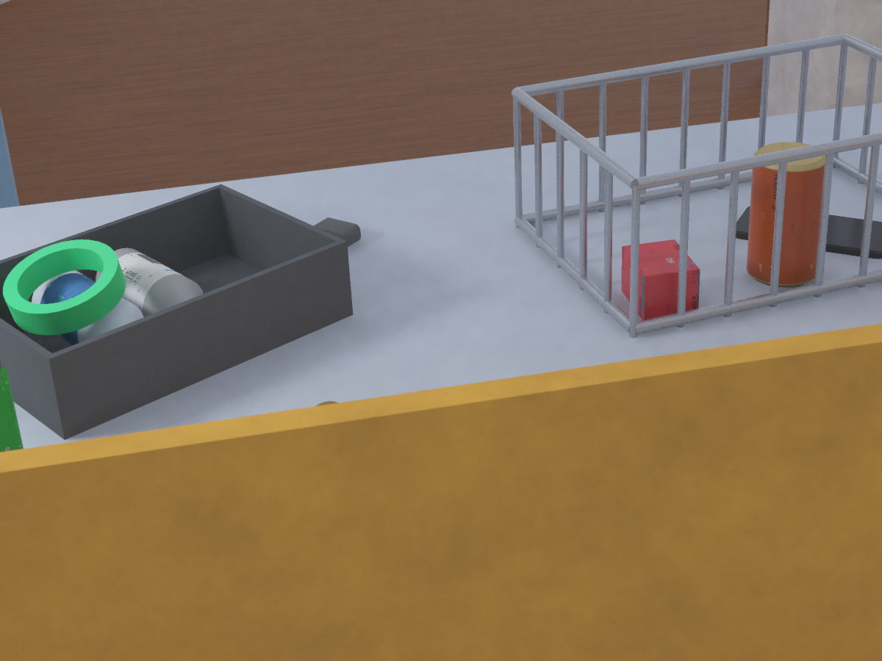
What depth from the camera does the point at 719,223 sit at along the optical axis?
4.930ft

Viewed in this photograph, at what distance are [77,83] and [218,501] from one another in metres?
3.71

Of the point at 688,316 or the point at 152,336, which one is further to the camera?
the point at 688,316

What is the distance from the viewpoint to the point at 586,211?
1346 millimetres

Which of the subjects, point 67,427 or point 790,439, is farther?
point 67,427

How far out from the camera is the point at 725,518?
2.813 ft

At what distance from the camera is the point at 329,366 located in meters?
1.27

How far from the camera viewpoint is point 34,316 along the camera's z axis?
4.036ft

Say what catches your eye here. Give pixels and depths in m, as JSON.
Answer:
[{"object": "can", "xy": [794, 220], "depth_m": 1.333}]

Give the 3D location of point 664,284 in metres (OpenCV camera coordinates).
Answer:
(0.198, -0.041, 1.306)

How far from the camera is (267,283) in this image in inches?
50.27

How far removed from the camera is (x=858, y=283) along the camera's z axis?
4.451ft

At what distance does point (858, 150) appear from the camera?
1663 mm

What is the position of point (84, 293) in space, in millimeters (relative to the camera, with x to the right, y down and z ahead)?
(-300, -31, 1238)

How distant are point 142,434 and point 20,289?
0.55 metres

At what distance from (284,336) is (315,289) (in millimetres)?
51

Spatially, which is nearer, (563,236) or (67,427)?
(67,427)

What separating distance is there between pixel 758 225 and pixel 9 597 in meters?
0.81
